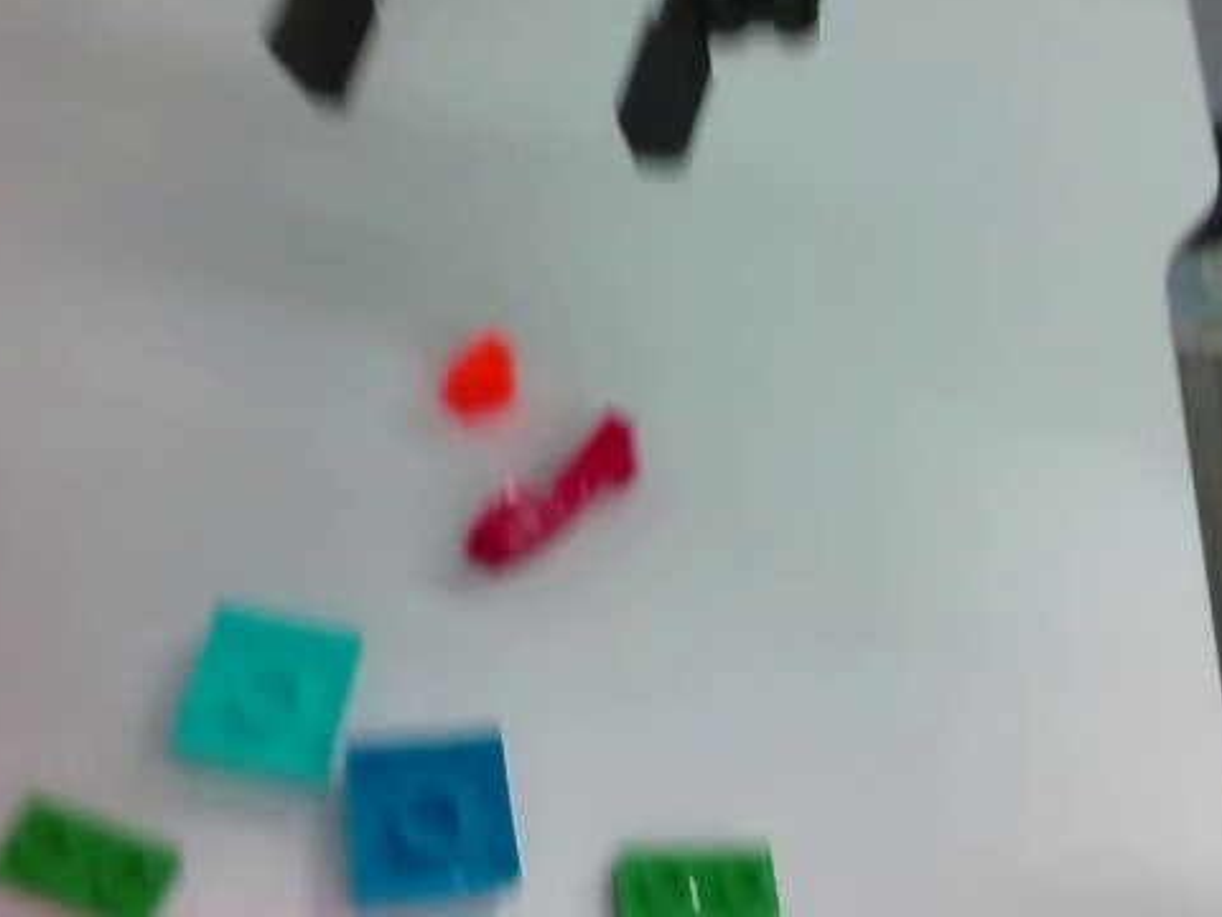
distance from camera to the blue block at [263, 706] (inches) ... 12.1
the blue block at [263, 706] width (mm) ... 30
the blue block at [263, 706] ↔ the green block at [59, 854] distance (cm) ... 4.5
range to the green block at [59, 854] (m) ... 0.283
